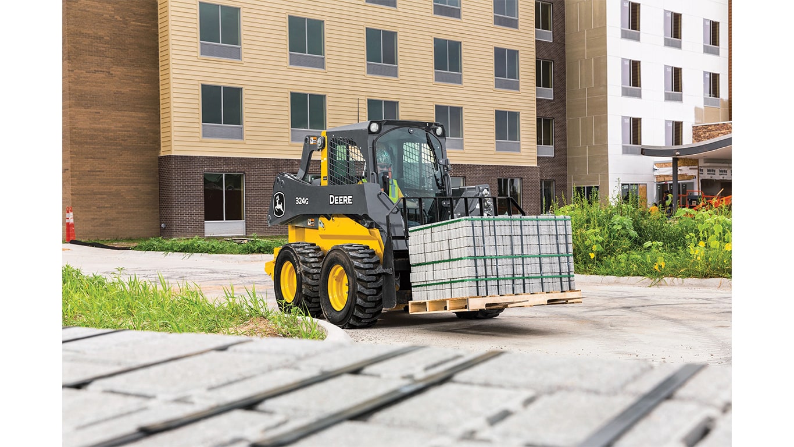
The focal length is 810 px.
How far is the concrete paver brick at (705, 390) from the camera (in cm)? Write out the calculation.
Edges: (673, 396), (731, 396)
Physical size ≈ 27.5 cm
Size in the image = 731 - 673 = 58 px
Depth = focal length · physical size / size in the image = 810 · 27.5 / 58 = 384.1 cm
